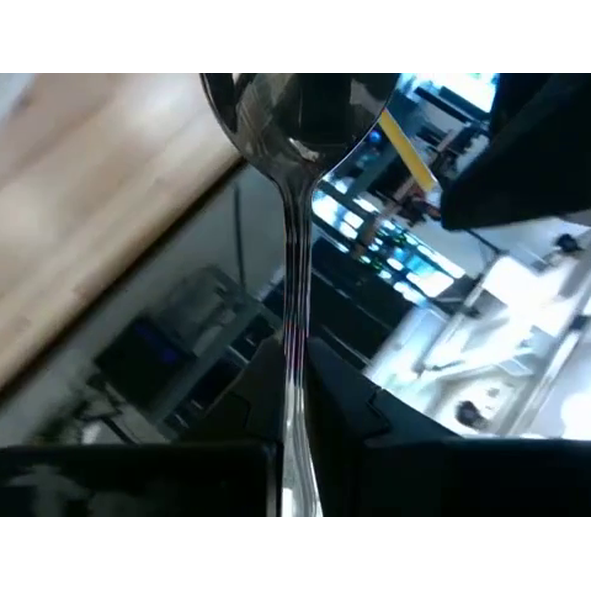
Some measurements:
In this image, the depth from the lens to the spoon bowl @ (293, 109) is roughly 0.10 meters.
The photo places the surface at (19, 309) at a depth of 0.40 meters.
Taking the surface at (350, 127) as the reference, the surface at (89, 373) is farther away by 2.65 meters.
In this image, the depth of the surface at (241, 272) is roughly 4.01 meters.
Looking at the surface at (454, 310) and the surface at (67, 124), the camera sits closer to the surface at (67, 124).
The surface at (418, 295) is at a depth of 4.15 meters.
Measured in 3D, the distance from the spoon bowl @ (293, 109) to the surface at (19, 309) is 0.43 meters.
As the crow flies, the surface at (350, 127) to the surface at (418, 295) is 4.22 meters.
